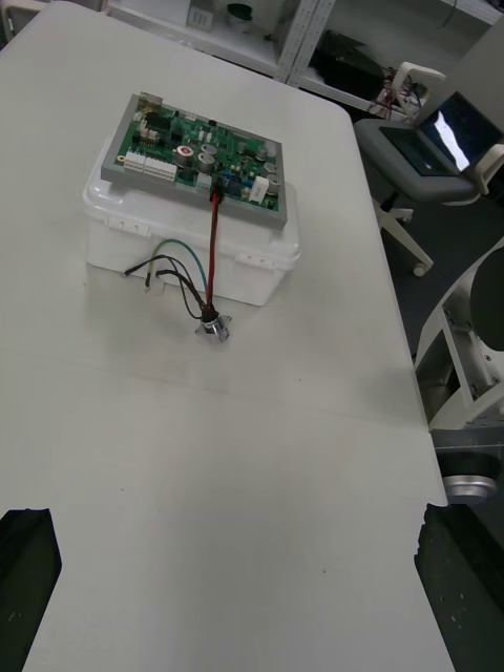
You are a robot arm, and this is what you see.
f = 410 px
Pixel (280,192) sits 46.3 cm from the camera.
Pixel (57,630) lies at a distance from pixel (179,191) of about 38.6 cm.
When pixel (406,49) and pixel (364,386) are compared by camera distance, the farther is pixel (406,49).
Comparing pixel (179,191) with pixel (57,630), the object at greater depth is pixel (179,191).
